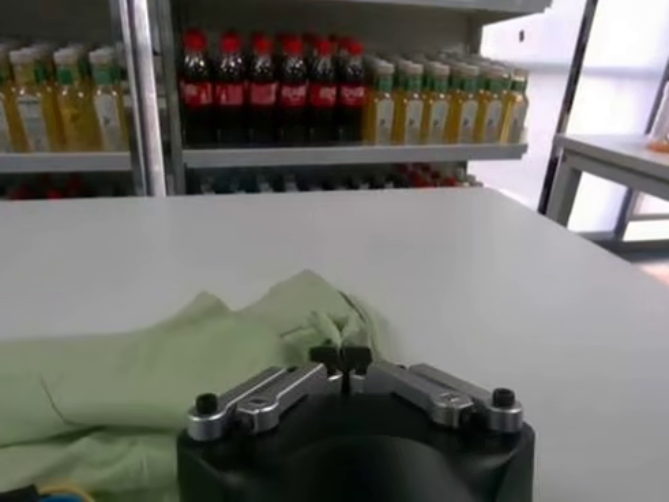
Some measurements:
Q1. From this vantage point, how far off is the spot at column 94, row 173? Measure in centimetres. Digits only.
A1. 115.6

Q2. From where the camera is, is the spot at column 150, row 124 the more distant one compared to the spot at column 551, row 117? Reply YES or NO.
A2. NO

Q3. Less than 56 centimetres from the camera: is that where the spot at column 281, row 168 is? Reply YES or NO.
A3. NO

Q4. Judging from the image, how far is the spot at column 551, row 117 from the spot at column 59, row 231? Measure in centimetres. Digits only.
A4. 185.6

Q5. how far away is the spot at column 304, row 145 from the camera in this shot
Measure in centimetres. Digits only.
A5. 107.1

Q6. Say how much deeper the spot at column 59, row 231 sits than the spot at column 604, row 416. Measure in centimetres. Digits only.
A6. 17.7

